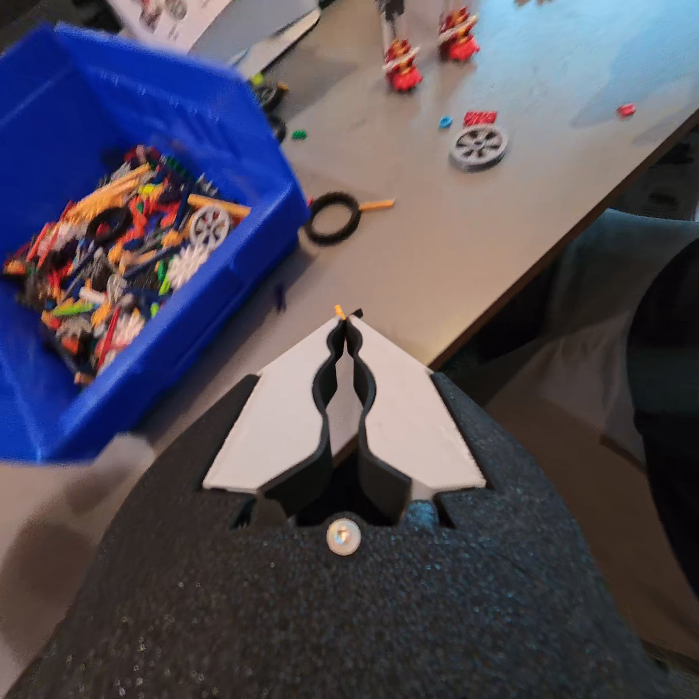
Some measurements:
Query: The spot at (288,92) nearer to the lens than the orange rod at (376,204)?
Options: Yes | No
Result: No
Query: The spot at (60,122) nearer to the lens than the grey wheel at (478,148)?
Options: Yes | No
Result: No
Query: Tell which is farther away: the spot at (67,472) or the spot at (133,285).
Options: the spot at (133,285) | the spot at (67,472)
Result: the spot at (133,285)
